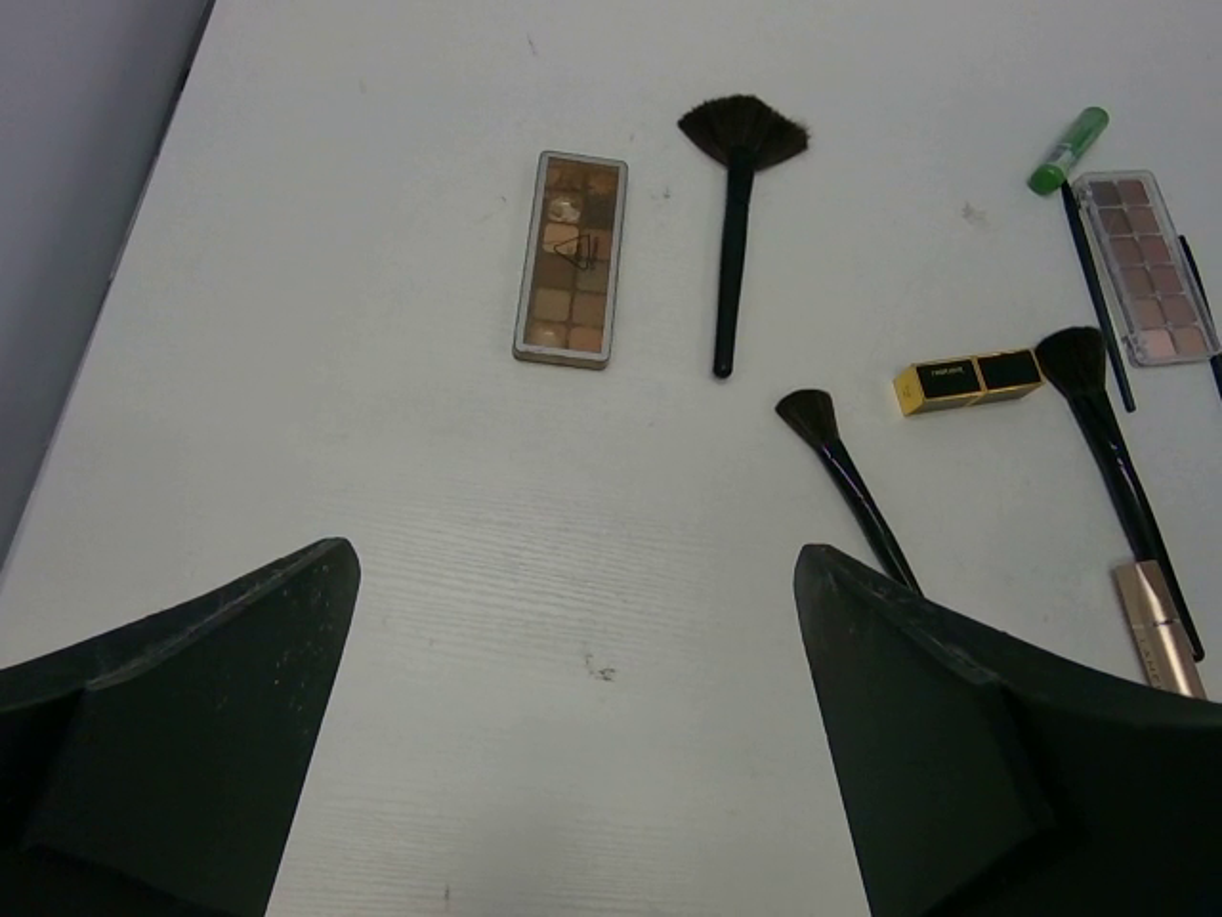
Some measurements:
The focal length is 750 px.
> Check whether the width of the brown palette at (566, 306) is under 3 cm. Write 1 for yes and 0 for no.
0
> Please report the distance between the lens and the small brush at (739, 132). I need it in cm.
About 44.5 cm
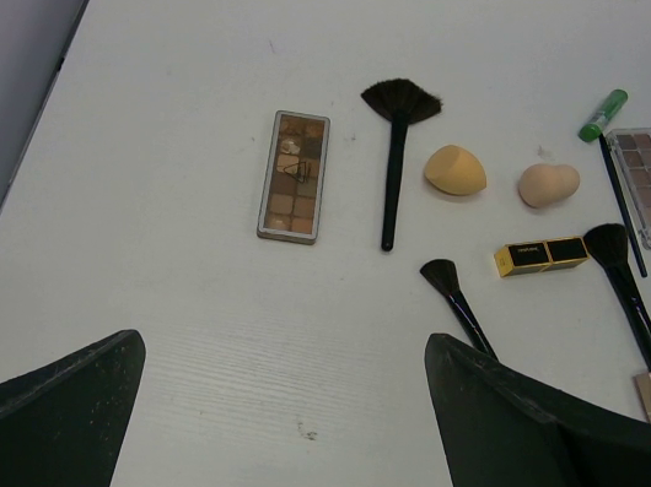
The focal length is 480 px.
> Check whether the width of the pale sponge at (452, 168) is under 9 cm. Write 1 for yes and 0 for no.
1
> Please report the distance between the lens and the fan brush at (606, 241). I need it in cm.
About 42.8 cm
